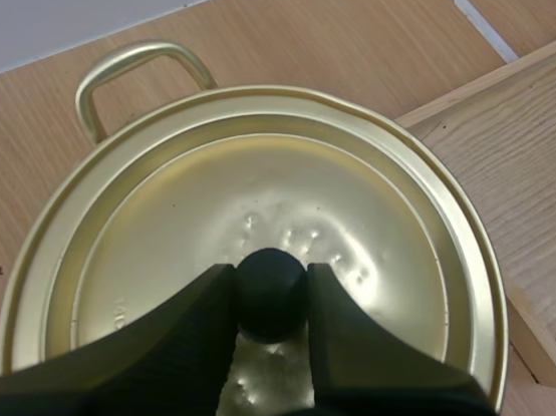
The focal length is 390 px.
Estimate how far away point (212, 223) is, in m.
0.141
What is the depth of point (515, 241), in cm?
22.2
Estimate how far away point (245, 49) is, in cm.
25.9
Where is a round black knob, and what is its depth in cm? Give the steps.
Position in the image: (271, 289)
Edge pixels: (268, 247), (276, 342)
Apparent size = √((276 - 268)² + (342 - 247)²) = 95 px
True size ≈ 2.8 cm
Distance from the camera = focal length · true size / apparent size = 390 · 2.8 / 95 = 11.5 cm
